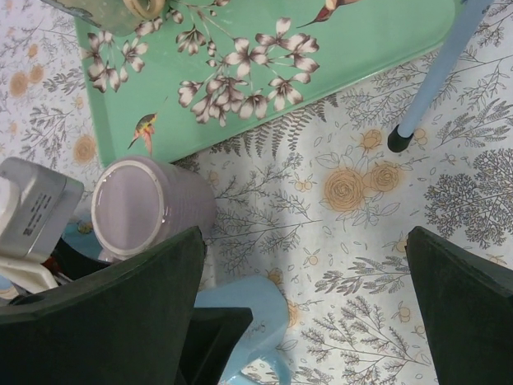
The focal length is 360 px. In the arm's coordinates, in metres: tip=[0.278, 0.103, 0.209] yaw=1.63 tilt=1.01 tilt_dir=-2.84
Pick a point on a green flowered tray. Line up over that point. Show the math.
Green flowered tray: pixel (216, 67)
Spot straight below the gripper: (382, 228)
Error right in the picture ~ -0.183 m
Error up in the picture ~ 0.185 m
Picture right, in the arm's axes = (cos(yaw), sin(yaw)) = (cos(1.63), sin(1.63)) = (-0.059, 0.998)
Picture up, in the arm's axes = (-sin(yaw), cos(yaw)) = (-0.998, -0.059)
Move = error right * picture right + error up * picture up = -0.183 * (-0.059, 0.998) + 0.185 * (-0.998, -0.059) = (-0.174, -0.194) m
New position = tip + move = (0.278, 0.103) + (-0.174, -0.194) = (0.104, -0.091) m
Distance to move = sqrt((-0.174)**2 + (-0.194)**2) = 0.261 m
Already lined up (within 0.02 m)? 0.261 >= 0.02, so no
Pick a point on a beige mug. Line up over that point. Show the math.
Beige mug: pixel (149, 13)
Spot straight below the gripper: (382, 228)
Error right in the picture ~ -0.243 m
Error up in the picture ~ 0.239 m
Picture right, in the arm's axes = (cos(yaw), sin(yaw)) = (cos(1.63), sin(1.63)) = (-0.059, 0.998)
Picture up, in the arm's axes = (-sin(yaw), cos(yaw)) = (-0.998, -0.059)
Move = error right * picture right + error up * picture up = -0.243 * (-0.059, 0.998) + 0.239 * (-0.998, -0.059) = (-0.224, -0.257) m
New position = tip + move = (0.278, 0.103) + (-0.224, -0.257) = (0.054, -0.154) m
Distance to move = sqrt((-0.224)**2 + (-0.257)**2) = 0.341 m
Already lined up (within 0.02 m)? 0.341 >= 0.02, so no
